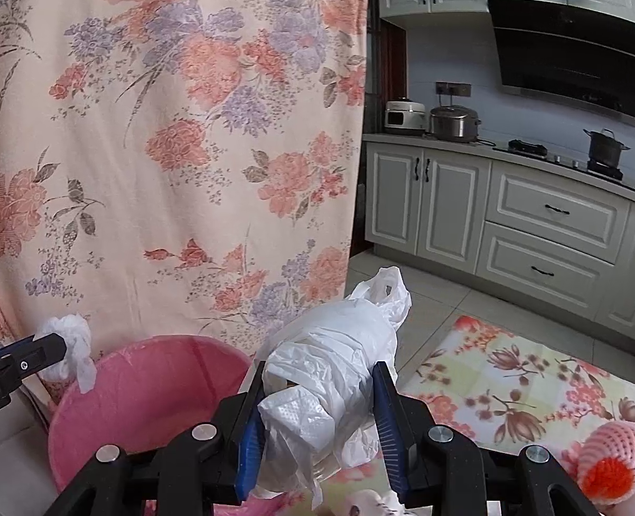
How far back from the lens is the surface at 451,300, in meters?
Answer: That's 1.620 meters.
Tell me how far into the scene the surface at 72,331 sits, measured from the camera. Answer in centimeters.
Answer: Estimated at 17.4 centimeters.
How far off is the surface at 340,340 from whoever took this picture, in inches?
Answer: 4.4 inches or so.
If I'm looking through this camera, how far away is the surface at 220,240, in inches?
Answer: It's roughly 18.1 inches from the lens.
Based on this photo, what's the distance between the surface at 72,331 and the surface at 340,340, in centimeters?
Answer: 18.9 centimeters
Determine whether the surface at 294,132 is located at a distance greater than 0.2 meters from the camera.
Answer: yes
